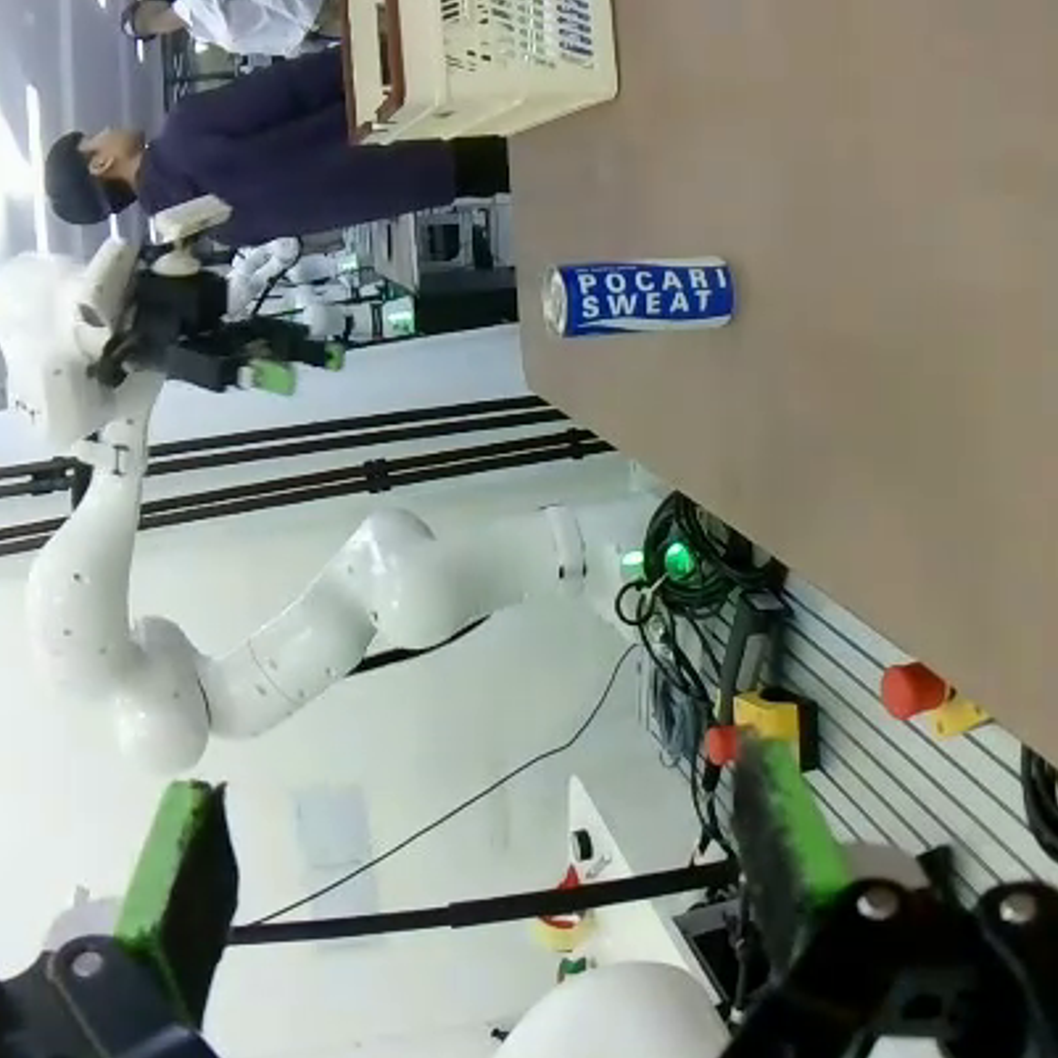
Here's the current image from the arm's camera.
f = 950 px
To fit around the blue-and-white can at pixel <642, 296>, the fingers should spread 4.8 cm.
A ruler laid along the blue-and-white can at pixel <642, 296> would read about 14.1 cm.
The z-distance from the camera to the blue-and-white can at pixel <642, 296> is 64.7 cm.
